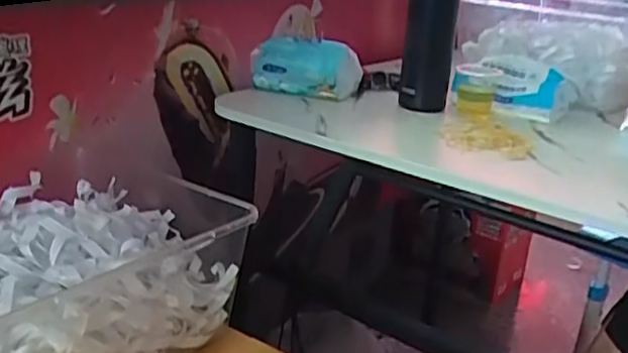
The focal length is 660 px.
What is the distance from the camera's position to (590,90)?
1054mm

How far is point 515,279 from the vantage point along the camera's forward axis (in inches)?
81.15

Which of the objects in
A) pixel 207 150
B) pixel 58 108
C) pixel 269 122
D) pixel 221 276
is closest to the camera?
pixel 221 276

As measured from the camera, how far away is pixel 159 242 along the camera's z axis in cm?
64.2

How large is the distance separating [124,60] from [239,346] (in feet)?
1.215

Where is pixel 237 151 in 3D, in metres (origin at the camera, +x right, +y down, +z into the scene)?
(-0.107, -0.035, 0.925)

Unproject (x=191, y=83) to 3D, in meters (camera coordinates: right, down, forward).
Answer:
(-0.164, -0.125, 0.878)

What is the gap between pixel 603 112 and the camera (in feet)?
3.576

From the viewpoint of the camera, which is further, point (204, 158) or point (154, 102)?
point (204, 158)

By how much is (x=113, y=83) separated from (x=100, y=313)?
1.100 ft

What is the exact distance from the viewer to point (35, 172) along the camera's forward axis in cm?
70.1

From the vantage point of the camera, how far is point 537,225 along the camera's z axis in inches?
31.05

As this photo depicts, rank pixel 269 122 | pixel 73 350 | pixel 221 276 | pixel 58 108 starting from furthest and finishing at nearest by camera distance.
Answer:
pixel 269 122 → pixel 58 108 → pixel 221 276 → pixel 73 350

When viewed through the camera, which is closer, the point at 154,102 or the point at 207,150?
the point at 154,102

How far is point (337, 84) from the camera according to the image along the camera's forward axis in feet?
2.941

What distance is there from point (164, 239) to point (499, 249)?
1433 mm

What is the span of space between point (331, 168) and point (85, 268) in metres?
0.881

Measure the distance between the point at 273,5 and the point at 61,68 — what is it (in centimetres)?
32.1

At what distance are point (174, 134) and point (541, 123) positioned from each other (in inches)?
20.42

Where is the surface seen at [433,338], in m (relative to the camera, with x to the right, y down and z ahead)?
(0.148, 0.201, 0.816)

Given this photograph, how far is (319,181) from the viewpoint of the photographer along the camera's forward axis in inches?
58.31

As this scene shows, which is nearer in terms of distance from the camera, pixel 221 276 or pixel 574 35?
pixel 221 276

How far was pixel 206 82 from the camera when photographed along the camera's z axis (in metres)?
0.903
